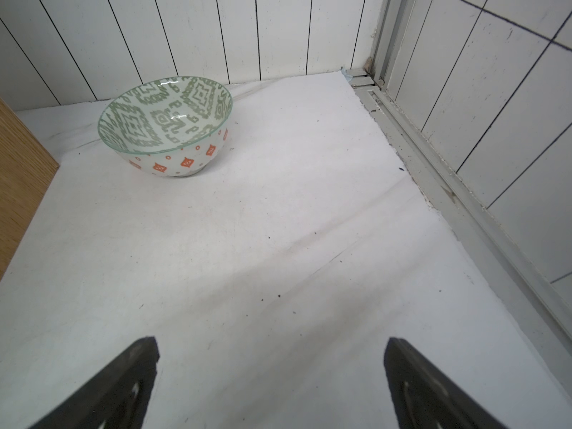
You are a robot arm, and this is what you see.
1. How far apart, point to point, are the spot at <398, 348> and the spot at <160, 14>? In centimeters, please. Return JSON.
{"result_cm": 43.0}
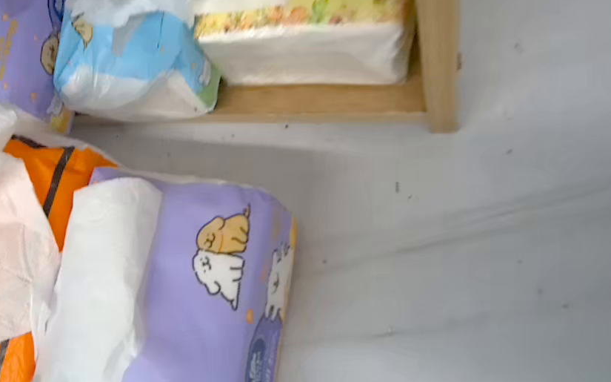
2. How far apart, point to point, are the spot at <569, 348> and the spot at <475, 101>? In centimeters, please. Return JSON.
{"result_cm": 10.3}
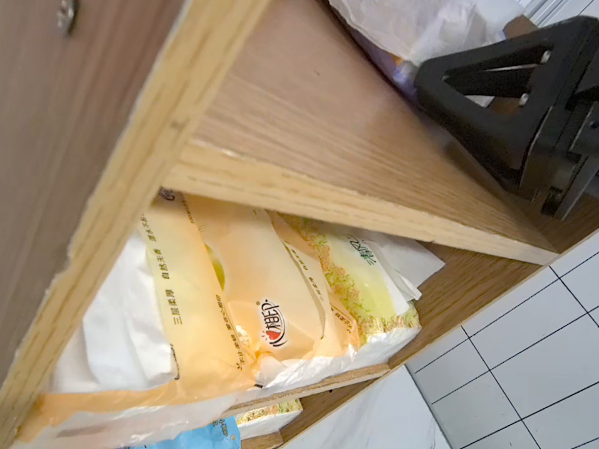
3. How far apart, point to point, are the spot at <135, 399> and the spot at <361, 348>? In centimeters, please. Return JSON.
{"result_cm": 17.5}
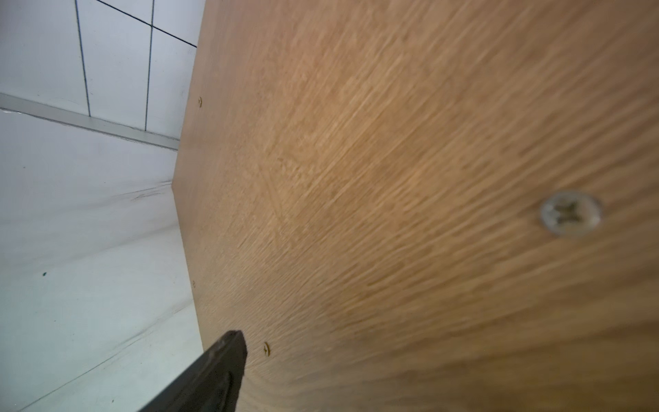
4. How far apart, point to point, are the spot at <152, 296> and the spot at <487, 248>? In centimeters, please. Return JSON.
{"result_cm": 31.4}
